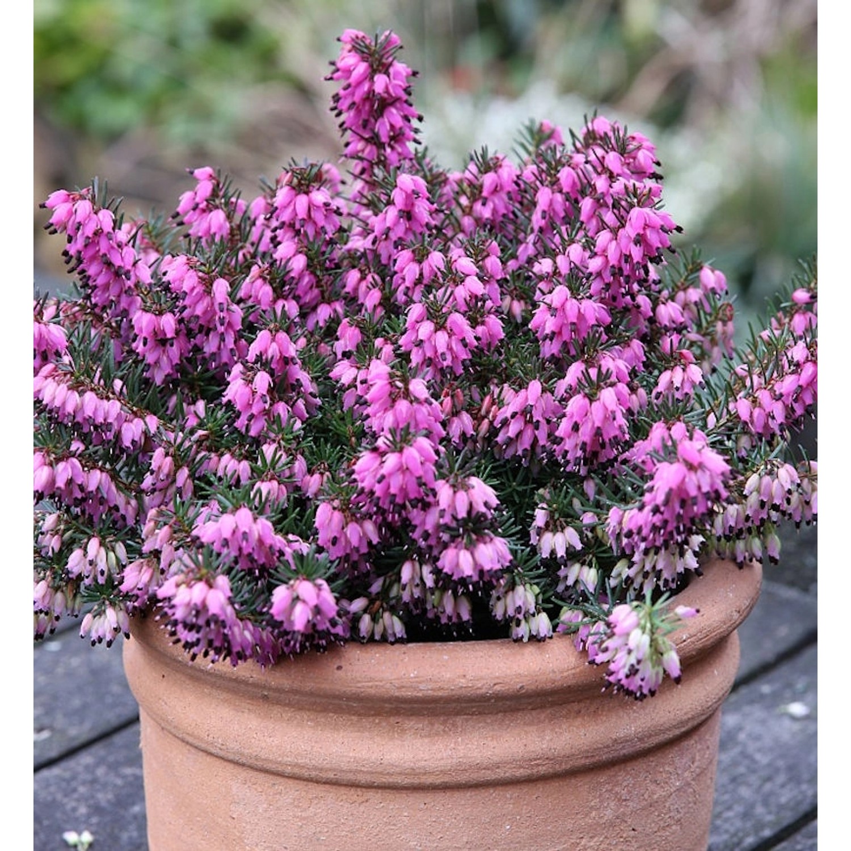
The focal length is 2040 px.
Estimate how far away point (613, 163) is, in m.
0.76
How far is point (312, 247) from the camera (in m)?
0.76
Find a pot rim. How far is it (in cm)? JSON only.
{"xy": [475, 670], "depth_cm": 69.9}
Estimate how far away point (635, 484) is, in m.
0.72
